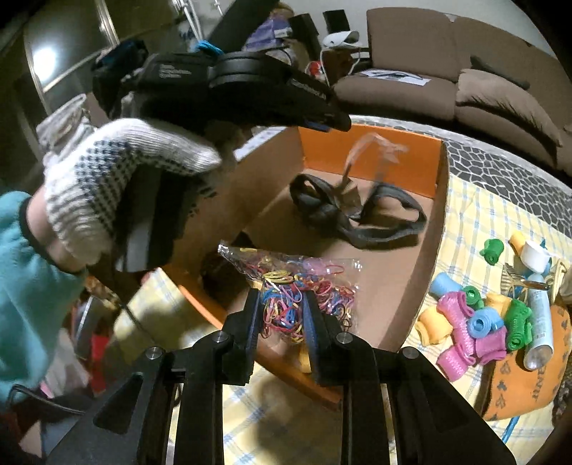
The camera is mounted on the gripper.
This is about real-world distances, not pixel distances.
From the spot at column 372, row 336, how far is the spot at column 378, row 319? 17 millimeters.
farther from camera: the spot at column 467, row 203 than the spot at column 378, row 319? Yes.
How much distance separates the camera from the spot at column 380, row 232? 231 millimeters.
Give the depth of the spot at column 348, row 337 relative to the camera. 79 millimeters.
